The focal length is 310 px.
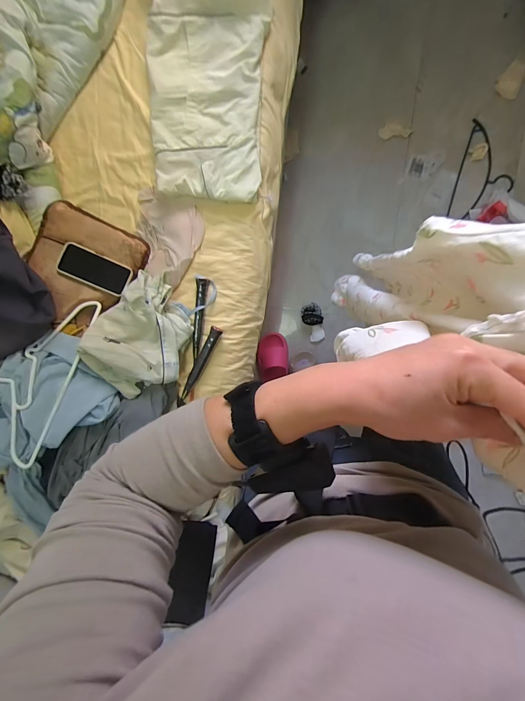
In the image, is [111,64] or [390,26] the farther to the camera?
[390,26]

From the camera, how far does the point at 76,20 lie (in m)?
0.762

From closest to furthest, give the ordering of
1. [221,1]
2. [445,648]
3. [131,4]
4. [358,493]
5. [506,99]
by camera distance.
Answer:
1. [445,648]
2. [358,493]
3. [221,1]
4. [131,4]
5. [506,99]

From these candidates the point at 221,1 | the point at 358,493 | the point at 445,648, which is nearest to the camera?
the point at 445,648

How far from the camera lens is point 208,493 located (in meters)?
0.255

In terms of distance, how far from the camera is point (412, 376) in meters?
0.186

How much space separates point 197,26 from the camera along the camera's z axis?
72.7cm

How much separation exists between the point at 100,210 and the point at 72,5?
485 millimetres

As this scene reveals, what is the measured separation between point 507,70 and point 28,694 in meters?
1.736

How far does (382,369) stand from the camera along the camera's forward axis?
7.78 inches

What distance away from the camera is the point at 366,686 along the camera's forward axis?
0.140 meters

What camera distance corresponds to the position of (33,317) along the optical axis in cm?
69.2

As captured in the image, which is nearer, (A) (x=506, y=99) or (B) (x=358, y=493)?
(B) (x=358, y=493)

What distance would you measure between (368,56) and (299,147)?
1.308ft

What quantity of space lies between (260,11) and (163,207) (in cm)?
49.3

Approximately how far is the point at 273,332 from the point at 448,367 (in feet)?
3.381

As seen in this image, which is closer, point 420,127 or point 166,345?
point 166,345

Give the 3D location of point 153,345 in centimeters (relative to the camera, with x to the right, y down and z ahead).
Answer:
(-26.8, -1.3, 75.0)

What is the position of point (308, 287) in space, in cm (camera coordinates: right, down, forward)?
(18.1, -24.8, 120.7)

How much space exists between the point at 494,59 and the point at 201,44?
1036 millimetres

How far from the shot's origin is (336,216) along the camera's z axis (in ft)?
3.931

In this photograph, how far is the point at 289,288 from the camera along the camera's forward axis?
1.210 meters

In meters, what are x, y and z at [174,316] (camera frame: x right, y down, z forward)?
(-0.222, -0.086, 0.773)
